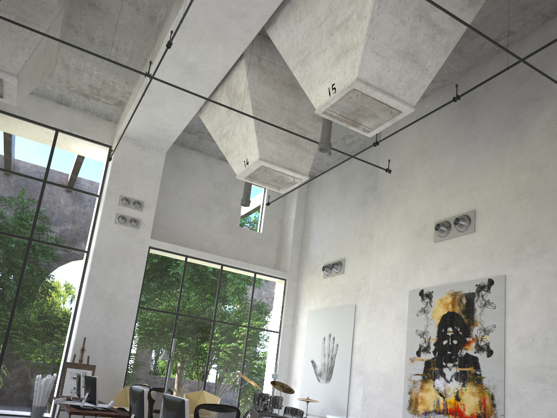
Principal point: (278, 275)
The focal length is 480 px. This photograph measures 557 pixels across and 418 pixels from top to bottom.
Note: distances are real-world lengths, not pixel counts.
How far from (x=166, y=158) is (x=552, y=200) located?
11.0m

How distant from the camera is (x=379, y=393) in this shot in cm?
1066

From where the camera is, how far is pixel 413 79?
7303 mm

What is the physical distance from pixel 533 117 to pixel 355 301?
6086mm

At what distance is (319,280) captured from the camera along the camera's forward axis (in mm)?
14727

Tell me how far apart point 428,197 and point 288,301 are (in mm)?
6243

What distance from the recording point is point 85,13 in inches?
394

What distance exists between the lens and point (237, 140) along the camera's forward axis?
33.8ft

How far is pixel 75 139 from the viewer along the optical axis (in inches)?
1086

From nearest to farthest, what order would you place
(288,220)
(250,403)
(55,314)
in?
(288,220)
(55,314)
(250,403)

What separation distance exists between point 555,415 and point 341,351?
6.20 meters

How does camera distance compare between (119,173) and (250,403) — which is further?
(250,403)

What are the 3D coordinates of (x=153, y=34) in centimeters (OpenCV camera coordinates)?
(-273, -523, 1039)

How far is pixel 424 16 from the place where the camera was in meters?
6.88

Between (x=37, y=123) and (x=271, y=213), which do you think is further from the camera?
(x=271, y=213)

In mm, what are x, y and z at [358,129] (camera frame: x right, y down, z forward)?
(1388, -2518, 8264)

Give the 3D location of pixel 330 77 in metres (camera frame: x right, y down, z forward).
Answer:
(0.82, -3.12, 7.53)

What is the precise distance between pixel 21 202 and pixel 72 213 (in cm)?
434

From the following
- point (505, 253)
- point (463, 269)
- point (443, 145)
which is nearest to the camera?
point (505, 253)

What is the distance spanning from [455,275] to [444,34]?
174 inches

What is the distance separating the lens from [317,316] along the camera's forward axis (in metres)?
14.3

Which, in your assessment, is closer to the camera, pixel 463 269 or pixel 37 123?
pixel 463 269

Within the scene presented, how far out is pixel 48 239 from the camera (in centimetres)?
2754
